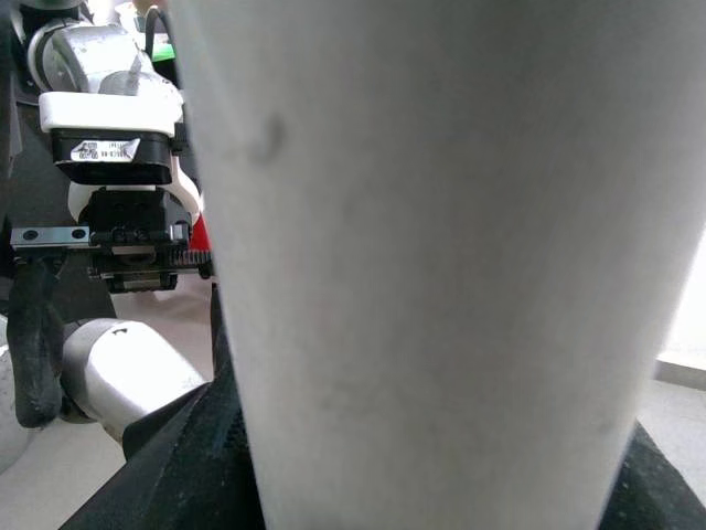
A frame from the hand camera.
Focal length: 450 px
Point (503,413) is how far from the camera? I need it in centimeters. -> 5.4 cm.
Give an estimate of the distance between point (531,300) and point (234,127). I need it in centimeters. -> 3.7 cm.
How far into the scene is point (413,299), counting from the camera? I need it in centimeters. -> 4.9 cm.
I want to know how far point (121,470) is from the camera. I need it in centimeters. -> 7.8 cm.
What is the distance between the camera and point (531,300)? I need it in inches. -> 1.9 in.
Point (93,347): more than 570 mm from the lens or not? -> No.
